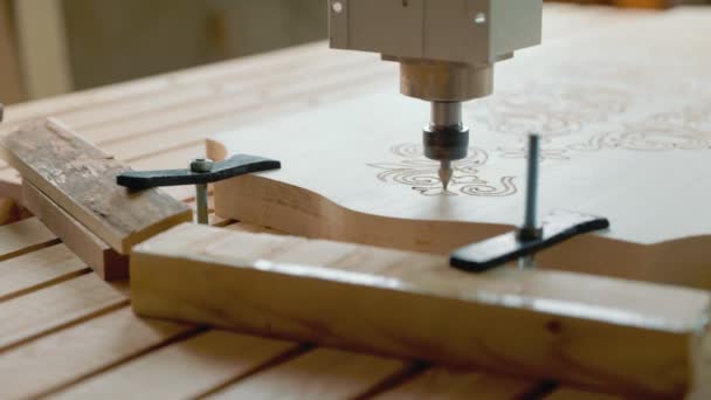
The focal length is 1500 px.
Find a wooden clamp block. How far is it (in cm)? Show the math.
Position in the image: (76, 236)
Edges: (22, 188), (125, 277)
Apparent size = √((125 - 22)² + (277 - 188)²) = 136 px
Real size ≈ 9.6 cm
Distance from the camera = focal length × real size / apparent size = 1500 × 9.6 / 136 = 105.9 cm
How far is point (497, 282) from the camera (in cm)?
89.9
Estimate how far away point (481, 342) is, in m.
0.886
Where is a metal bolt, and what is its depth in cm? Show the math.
Position in the image: (531, 199)
Edges: (527, 267), (535, 133)
Apparent size = √((535 - 527)² + (267 - 133)²) = 134 px
Real size ≈ 8.4 cm
Distance from the camera = focal length × real size / apparent size = 1500 × 8.4 / 134 = 94.0 cm
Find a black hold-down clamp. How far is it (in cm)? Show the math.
Position in the image: (198, 176)
Edges: (117, 184), (281, 165)
Apparent size = √((281 - 117)² + (184 - 165)²) = 165 px
Real size ≈ 12.0 cm
Distance from the camera = focal length × real size / apparent size = 1500 × 12.0 / 165 = 109.1 cm
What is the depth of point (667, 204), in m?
1.063
